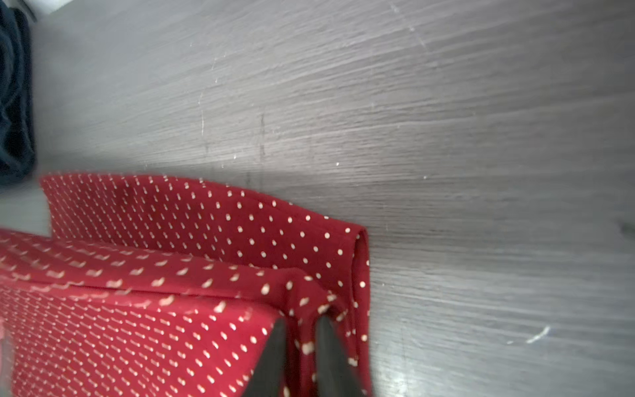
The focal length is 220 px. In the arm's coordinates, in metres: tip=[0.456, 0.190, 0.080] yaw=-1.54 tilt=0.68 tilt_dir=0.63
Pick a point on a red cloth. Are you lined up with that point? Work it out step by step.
Red cloth: pixel (146, 294)
Spot straight below the gripper: (334, 292)
Offset right in the image ~ -0.102 m
Offset up in the image ~ 0.001 m
Image right, in the arm's axes = (cos(yaw), sin(yaw)) = (cos(-1.54), sin(-1.54)) = (0.031, -1.000)
Image up, in the arm's axes = (-sin(yaw), cos(yaw)) = (1.000, 0.031)
Move = offset right * image right + offset up * image up = -0.102 * (0.031, -1.000) + 0.001 * (1.000, 0.031) = (-0.002, 0.102) m
Goal = tip + move = (0.456, 0.190) + (-0.002, 0.102) = (0.454, 0.292) m
Length of the move = sqrt((-0.002)**2 + 0.102**2) = 0.102 m
Lined up (within 0.02 m)? 0.102 >= 0.02, so no
